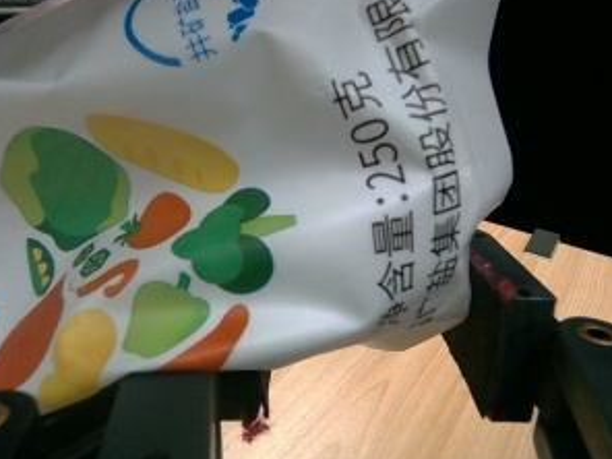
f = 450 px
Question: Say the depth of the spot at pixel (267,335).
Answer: approx. 6.5 cm

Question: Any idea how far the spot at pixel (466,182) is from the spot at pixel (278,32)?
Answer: approx. 3.6 cm

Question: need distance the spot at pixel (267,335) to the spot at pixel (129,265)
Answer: approx. 2.4 cm

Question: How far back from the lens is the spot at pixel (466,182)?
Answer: approx. 6.9 cm

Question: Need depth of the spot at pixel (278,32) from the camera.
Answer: approx. 6.5 cm

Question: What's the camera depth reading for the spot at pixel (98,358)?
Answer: approx. 6.4 cm

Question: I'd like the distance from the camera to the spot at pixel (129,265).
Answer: approx. 7.0 cm

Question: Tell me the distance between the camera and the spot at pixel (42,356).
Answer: approx. 6.8 cm

